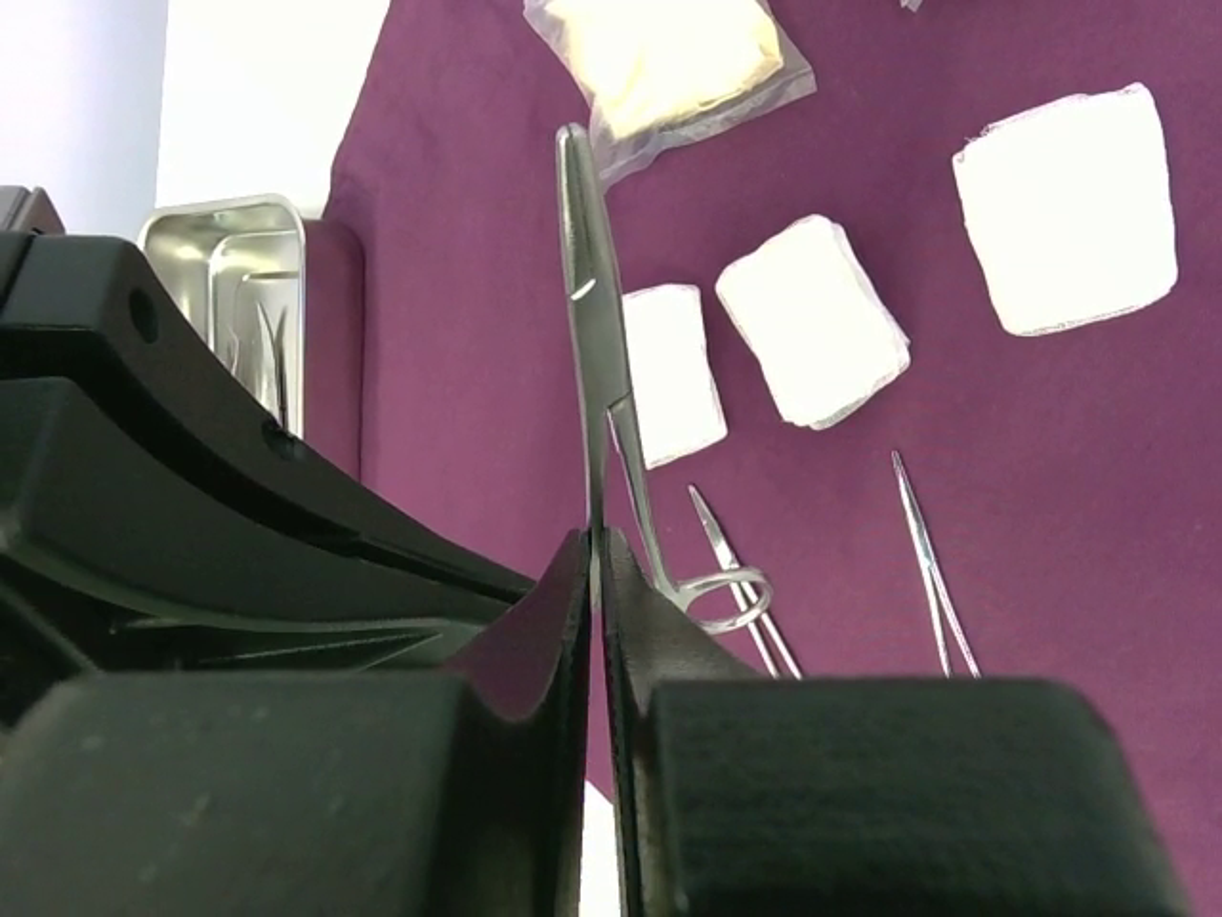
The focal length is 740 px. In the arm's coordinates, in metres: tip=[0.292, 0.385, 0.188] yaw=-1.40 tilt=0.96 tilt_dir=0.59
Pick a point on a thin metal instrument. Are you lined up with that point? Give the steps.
Thin metal instrument: pixel (760, 629)
Spot straight below the gripper: (814, 499)
Offset right in the picture ≈ -0.022 m
Offset up in the picture ≈ -0.054 m
Picture right, in the arm's axes = (cos(yaw), sin(yaw)) = (cos(-1.40), sin(-1.40)) = (0.170, -0.985)
Picture up, in the arm's axes = (-sin(yaw), cos(yaw)) = (0.985, 0.170)
Move = offset right * picture right + offset up * picture up = -0.022 * (0.170, -0.985) + (-0.054) * (0.985, 0.170) = (-0.057, 0.012) m
Target = tip + move = (0.292, 0.385) + (-0.057, 0.012) = (0.235, 0.397) m
Length of the move = sqrt((-0.057)^2 + 0.012^2) = 0.058 m
Lined up (within 0.02 m)? 0.058 >= 0.02, so no
